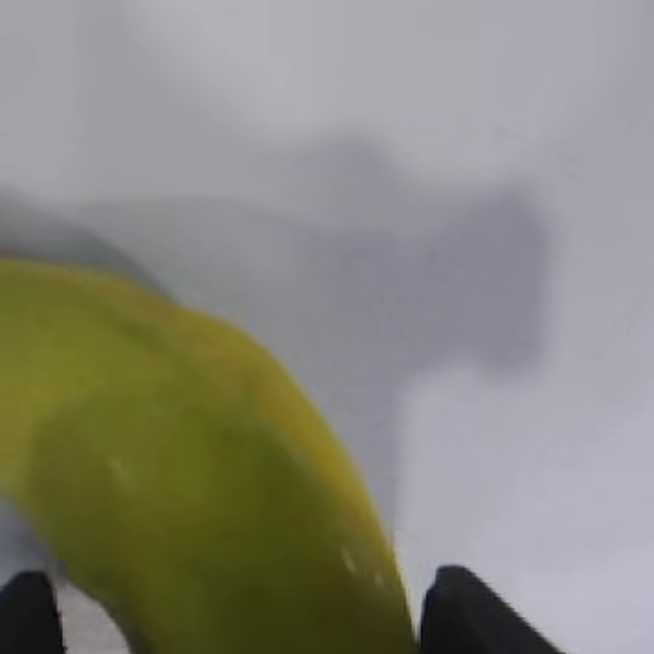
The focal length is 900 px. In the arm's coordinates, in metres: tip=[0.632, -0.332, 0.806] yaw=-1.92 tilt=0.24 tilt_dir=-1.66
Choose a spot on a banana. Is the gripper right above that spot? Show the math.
Banana: pixel (208, 553)
Where the gripper would land: (237, 595)
Offset right in the picture ≈ -0.009 m
Offset up in the picture ≈ 0.020 m
Picture right, in the arm's axes = (cos(yaw), sin(yaw)) = (cos(-1.92), sin(-1.92)) = (-0.342, -0.940)
Picture up, in the arm's axes = (-sin(yaw), cos(yaw)) = (0.940, -0.342)
Move = offset right × picture right + offset up × picture up = -0.009 × (-0.342, -0.940) + 0.020 × (0.940, -0.342) = (0.022, 0.002) m
Goal = tip + move = (0.632, -0.332) + (0.022, 0.002) = (0.654, -0.330) m
Length of the move = √(0.022² + 0.002²) = 0.022 m
Lined up (within 0.02 m)? 0.022 ≥ 0.02, so no
